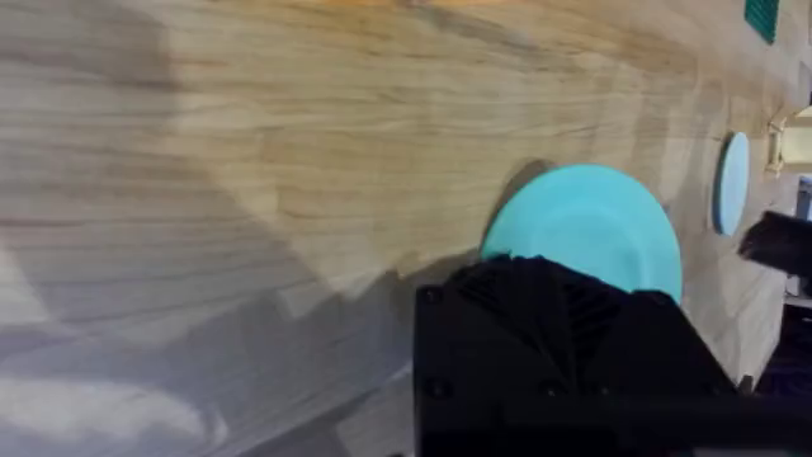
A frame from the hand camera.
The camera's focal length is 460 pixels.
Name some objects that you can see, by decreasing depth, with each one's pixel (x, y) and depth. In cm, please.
1. light blue plate: [731, 187], 50.8 cm
2. light blue plate: [599, 221], 19.0 cm

